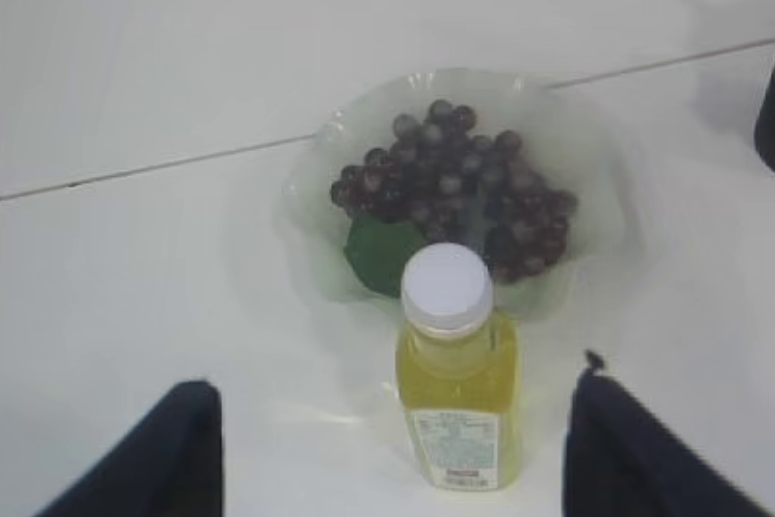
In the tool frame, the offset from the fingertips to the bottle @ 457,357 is 0.03 meters right, 0.15 meters down and 0.28 meters forward.
